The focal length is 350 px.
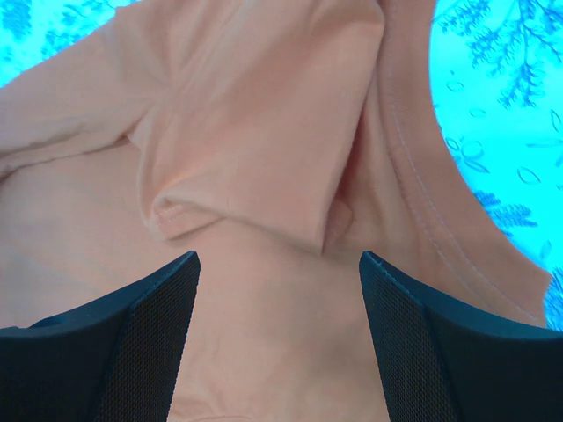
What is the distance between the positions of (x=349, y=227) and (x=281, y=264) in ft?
0.167

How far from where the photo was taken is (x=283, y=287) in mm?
211

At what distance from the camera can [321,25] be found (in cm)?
15.6

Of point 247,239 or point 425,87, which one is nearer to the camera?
point 425,87

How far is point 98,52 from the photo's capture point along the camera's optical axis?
10.08 inches

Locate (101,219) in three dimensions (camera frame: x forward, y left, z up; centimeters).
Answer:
(29.5, 15.5, -0.4)

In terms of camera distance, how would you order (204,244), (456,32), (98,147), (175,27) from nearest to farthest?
(456,32), (175,27), (204,244), (98,147)

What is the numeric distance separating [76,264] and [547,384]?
0.366 meters

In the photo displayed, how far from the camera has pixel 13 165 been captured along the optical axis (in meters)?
0.350

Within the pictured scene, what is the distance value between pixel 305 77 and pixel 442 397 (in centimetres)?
14.5

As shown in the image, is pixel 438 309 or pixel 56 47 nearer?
pixel 438 309

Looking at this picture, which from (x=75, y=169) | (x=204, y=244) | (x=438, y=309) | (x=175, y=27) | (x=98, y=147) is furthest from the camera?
(x=75, y=169)

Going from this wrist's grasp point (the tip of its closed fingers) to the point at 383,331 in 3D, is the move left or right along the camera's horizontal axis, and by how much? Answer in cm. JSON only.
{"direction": "right", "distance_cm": 3.6}

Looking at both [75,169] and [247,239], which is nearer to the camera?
[247,239]

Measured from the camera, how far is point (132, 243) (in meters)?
0.279

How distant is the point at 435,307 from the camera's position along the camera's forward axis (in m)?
0.086

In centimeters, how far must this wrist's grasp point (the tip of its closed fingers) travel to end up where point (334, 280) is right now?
5.5

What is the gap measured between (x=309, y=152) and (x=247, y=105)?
47 millimetres

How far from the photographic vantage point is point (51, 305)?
36.6cm

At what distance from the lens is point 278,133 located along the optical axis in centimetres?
18.0

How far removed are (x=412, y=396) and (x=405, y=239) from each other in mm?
89

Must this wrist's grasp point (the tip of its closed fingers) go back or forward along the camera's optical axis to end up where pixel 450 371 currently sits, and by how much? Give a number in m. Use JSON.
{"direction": "back", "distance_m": 0.080}

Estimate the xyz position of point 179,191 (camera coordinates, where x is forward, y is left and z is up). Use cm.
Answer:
(21.8, 6.5, 1.5)

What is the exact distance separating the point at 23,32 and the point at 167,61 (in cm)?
21.3

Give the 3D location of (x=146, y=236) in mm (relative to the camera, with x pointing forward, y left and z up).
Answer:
(268, 105, -17)

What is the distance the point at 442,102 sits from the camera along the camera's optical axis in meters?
0.154

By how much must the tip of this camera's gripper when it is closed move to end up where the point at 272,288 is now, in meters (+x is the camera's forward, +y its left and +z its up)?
(0.067, 0.005, -0.027)
